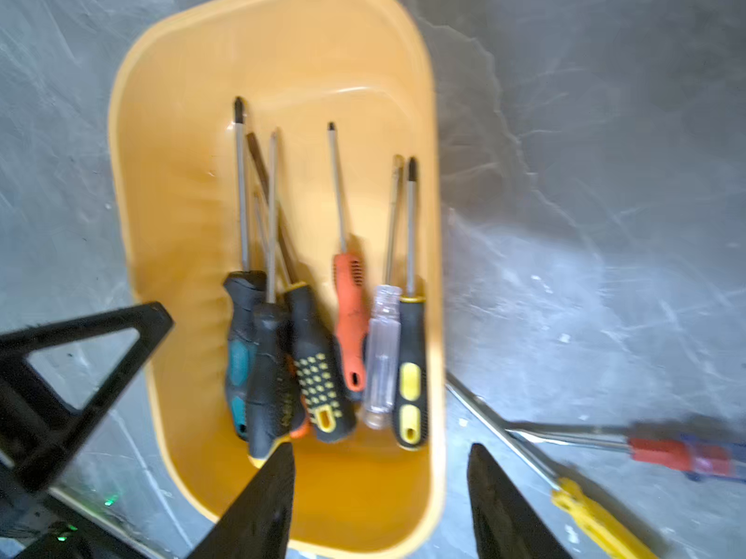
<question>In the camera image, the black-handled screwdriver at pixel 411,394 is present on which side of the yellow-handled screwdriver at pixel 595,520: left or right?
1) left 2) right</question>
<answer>1</answer>
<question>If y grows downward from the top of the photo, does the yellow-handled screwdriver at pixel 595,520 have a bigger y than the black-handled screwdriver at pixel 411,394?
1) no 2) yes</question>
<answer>2</answer>
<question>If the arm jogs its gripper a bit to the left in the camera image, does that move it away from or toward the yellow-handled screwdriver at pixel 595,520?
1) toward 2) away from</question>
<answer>2</answer>
